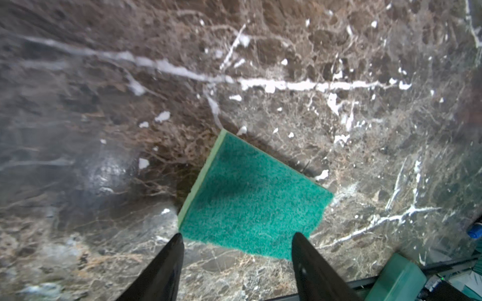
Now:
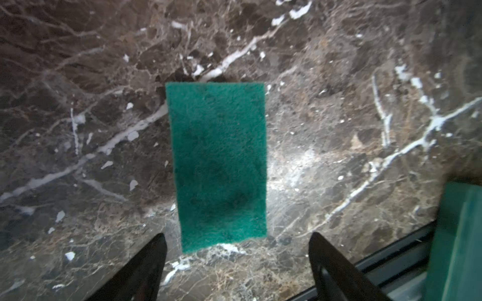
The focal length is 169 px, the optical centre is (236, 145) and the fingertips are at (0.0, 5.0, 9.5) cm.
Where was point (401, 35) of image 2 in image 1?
[428, 143]
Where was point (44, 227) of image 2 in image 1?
[139, 117]
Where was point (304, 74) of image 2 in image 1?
[382, 129]
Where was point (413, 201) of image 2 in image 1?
[376, 256]
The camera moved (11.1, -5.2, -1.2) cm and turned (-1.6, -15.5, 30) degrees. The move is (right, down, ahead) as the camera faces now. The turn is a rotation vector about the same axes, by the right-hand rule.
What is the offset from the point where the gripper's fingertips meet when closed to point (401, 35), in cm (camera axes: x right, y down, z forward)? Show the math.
Same point in image 1: (428, 143)
Lens distortion: small
Corrected for the turn = (428, 143) rotated by (1.6, 15.5, -30) degrees = (537, -23)
Parallax in x = 537 − 401 = 136 px
Pixels from centre = 537 − 236 = 301 px
Depth = (focal length × move right − pixels from centre × move ahead) / parallax = (169 × 11.1 − 301 × (-1.2)) / 136 = (1875.9 − (-361.2)) / 136 = 2237.1 / 136 = 16.4 cm
Right of the camera ≈ 16.1 cm
Down from the camera ≈ -10.0 cm
From the fingertips = (right, down, depth) − fingertips = (16.1, -10.0, 16.4) − (0.0, 5.0, 9.5) = (16.1, -15.0, 6.9) cm
If I closed now, would that point be between the fingertips? no
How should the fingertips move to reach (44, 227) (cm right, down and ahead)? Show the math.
Same point in image 1: (139, 117)
Lens distortion: small
Corrected for the turn = (139, 117) rotated by (1.6, 15.5, -30) degrees = (189, 151)
Parallax in x = 189 − 44 = 145 px
Pixels from centre = 189 − 236 = -47 px
Depth = (focal length × move right − pixels from centre × move ahead) / parallax = (169 × 11.1 − (-47) × (-1.2)) / 145 = (1875.9 − 56.4) / 145 = 1819.5 / 145 = 12.5 cm
Right of the camera ≈ -14.3 cm
Down from the camera ≈ 5.8 cm
From the fingertips = (right, down, depth) − fingertips = (-14.3, 5.8, 12.5) − (0.0, 5.0, 9.5) = (-14.3, 0.8, 3.0) cm
If I closed now, would that point be between the fingertips? no
